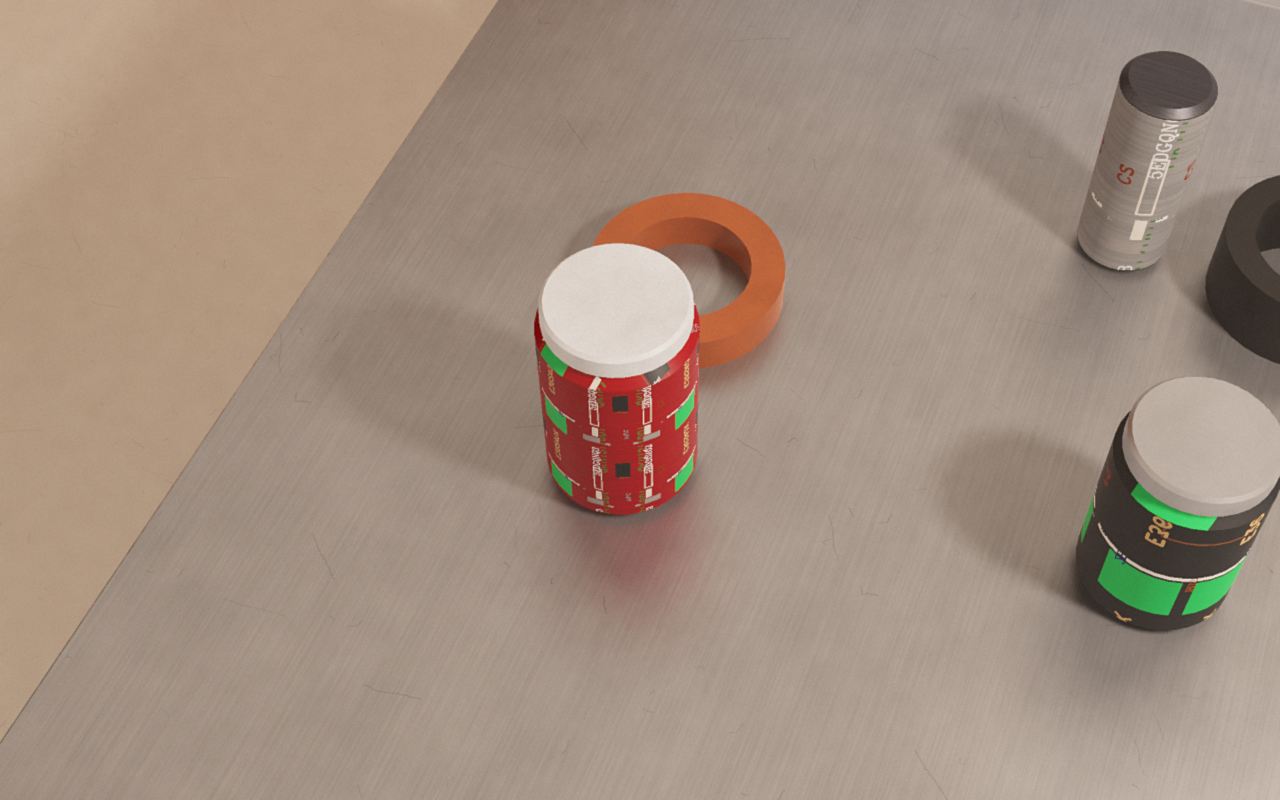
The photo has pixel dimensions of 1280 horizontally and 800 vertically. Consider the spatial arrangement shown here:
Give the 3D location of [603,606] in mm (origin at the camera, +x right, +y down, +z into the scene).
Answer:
(-19, 108, 928)

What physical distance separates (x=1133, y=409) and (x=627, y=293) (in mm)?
251

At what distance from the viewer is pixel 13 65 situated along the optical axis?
2090mm

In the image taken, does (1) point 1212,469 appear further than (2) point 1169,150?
No

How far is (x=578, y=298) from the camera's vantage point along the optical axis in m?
0.872

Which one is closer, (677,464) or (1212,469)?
(1212,469)

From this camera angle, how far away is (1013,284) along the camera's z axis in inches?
41.41

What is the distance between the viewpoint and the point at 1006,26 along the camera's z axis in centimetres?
118.3

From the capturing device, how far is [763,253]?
1.037 metres

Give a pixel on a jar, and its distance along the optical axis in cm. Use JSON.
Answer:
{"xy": [618, 377], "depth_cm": 86.0}

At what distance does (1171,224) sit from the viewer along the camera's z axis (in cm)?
103.1

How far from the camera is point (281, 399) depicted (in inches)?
39.77

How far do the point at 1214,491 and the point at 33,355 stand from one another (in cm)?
135.7

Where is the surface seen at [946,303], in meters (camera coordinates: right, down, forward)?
(0.181, -0.057, 1.044)

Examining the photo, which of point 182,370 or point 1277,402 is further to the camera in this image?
point 182,370

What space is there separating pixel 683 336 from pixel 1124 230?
312 millimetres

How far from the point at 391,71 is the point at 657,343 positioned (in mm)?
1306

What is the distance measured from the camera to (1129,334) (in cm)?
102.8
